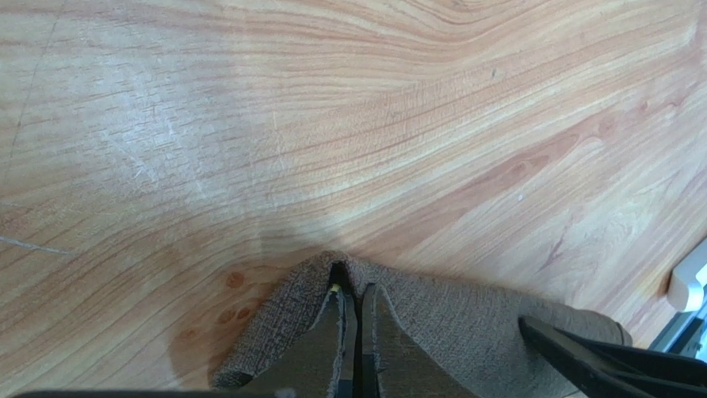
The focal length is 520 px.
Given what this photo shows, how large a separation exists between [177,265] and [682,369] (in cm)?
20.0

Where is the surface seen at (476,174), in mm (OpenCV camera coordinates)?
(49, -9, 207)

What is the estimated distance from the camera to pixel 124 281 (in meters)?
0.121

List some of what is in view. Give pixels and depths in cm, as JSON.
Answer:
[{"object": "napkin", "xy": [468, 323], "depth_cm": 20.6}]

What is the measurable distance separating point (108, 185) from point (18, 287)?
0.090 feet

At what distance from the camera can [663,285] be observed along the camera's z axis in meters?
0.452

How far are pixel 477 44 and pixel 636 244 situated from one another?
0.849ft

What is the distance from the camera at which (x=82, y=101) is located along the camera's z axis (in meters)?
0.106

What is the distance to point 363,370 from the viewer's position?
3.40 inches

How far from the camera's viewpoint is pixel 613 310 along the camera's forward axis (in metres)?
0.372

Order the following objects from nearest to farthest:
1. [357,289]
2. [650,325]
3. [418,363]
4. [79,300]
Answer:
[418,363] → [79,300] → [357,289] → [650,325]

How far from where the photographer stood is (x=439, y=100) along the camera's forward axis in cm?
18.0

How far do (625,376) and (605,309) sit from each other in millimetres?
189

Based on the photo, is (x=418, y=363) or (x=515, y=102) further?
(x=515, y=102)

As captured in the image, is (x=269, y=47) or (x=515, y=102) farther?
(x=515, y=102)

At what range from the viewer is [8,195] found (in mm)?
101

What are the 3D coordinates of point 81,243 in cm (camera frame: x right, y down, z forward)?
(-5.9, 1.0, 11.2)

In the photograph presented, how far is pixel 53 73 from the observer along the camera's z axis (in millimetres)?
101
